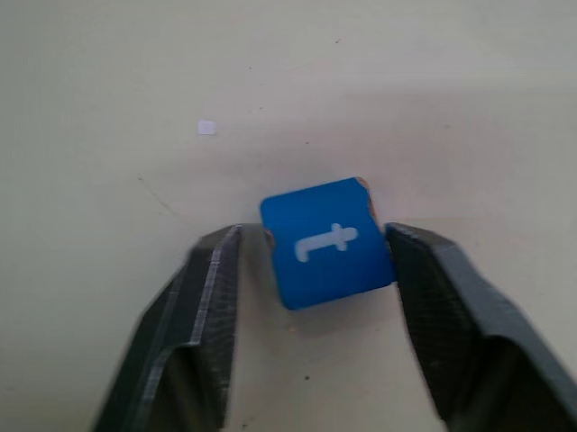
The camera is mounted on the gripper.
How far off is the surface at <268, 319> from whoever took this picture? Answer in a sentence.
The camera is 10 cm from the surface at <268, 319>.
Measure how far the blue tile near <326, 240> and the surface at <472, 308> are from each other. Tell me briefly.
About 4 cm.
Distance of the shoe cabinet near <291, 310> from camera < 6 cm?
I can't find the shoe cabinet in this picture.
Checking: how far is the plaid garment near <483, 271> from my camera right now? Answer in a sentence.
This image doesn't seem to have a plaid garment in it.
